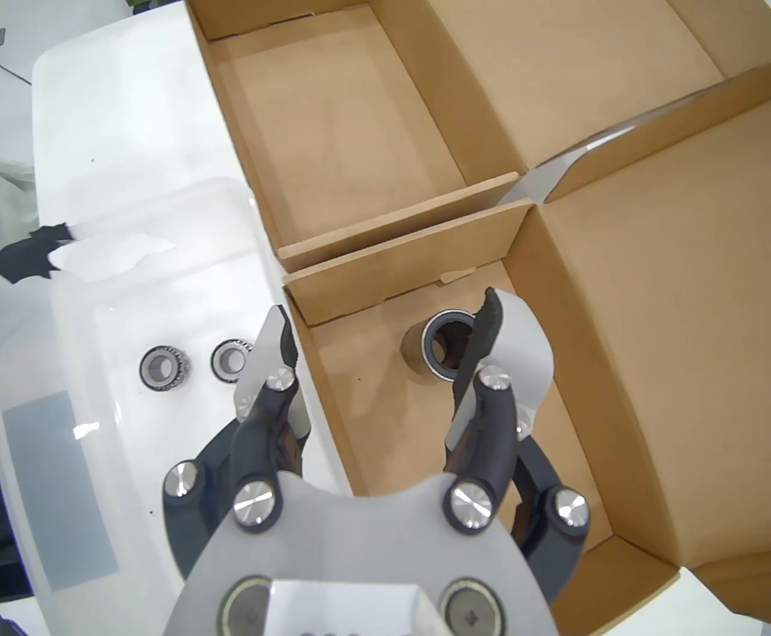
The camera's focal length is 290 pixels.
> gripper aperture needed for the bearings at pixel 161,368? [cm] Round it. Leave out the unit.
4
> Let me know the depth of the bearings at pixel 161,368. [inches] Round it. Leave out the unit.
10
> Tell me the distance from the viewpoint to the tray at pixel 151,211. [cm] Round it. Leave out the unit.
18
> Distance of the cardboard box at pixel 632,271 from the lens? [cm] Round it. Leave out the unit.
20
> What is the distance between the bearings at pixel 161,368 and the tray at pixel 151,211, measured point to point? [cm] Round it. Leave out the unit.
14
